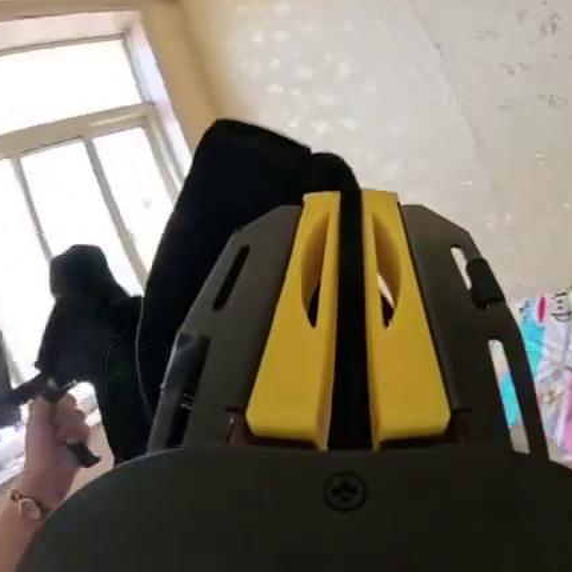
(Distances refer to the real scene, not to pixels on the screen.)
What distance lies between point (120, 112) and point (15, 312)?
1.21 metres

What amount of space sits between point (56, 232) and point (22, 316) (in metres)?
0.44

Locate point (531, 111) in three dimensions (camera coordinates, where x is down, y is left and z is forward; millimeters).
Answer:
(-554, -814, 968)

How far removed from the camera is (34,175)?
1.64 m

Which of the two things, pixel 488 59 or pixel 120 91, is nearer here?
pixel 488 59

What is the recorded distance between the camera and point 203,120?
201.3 centimetres

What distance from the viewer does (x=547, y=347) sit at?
1.01 metres

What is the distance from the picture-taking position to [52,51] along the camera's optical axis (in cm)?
169.0

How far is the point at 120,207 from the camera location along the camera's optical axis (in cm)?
191.2

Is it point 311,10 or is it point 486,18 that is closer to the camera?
point 486,18

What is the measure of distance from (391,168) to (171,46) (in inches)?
60.79

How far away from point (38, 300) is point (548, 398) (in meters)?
2.03

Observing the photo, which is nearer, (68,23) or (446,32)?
(446,32)

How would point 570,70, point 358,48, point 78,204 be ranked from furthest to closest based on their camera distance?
point 78,204 > point 358,48 > point 570,70

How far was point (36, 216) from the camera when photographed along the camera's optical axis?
163.2 centimetres

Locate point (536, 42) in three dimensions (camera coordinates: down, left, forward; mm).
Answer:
(-753, -796, 837)

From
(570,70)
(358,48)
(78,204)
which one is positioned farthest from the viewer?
(78,204)

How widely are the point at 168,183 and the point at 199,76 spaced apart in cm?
67.6

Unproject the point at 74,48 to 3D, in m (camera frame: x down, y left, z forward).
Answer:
(-1.326, 1.347, 1.772)

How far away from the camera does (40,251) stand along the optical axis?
5.366 ft

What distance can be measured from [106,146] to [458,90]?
181.4 cm

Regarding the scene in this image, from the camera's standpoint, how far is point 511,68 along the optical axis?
3.085 feet

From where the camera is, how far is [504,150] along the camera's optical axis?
1.10m
